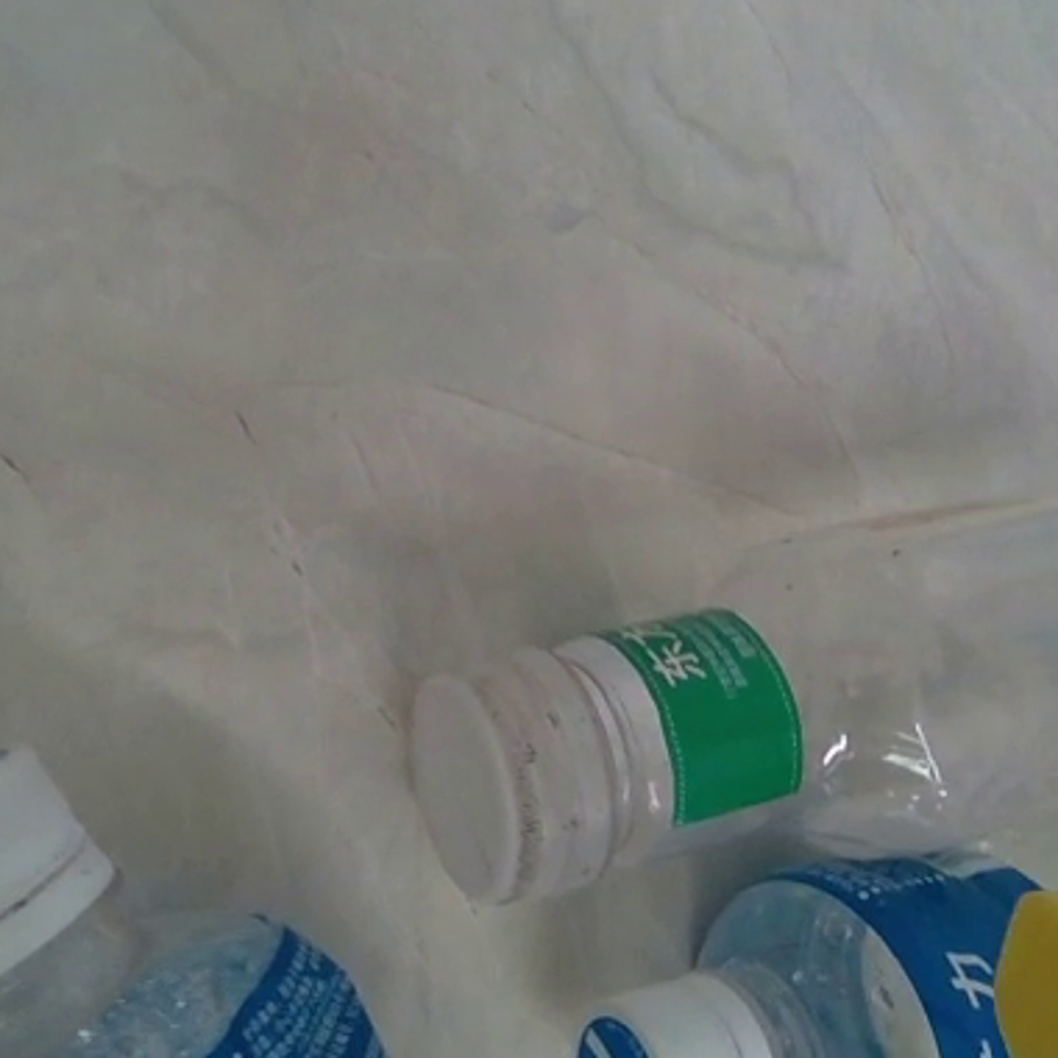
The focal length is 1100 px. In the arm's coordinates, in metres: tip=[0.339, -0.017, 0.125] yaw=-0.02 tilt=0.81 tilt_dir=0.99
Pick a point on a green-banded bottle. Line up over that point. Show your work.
Green-banded bottle: pixel (878, 703)
Where the gripper would land: (146, 866)
Gap right in the picture ≈ 0.110 m
Gap up in the picture ≈ 0.026 m
Picture right, in the arm's axes = (cos(yaw), sin(yaw)) = (cos(-0.02), sin(-0.02)) = (1.000, -0.020)
Picture up, in the arm's axes = (-sin(yaw), cos(yaw)) = (0.020, 1.000)
Move = gap right × picture right + gap up × picture up = 0.110 × (1.000, -0.020) + 0.026 × (0.020, 1.000) = (0.111, 0.024) m
Goal = tip + move = (0.339, -0.017) + (0.111, 0.024) = (0.450, 0.007) m
Distance to move = √(0.111² + 0.024²) = 0.114 m
Lined up before moving (within 0.02 m)? 0.114 ≥ 0.02, so no
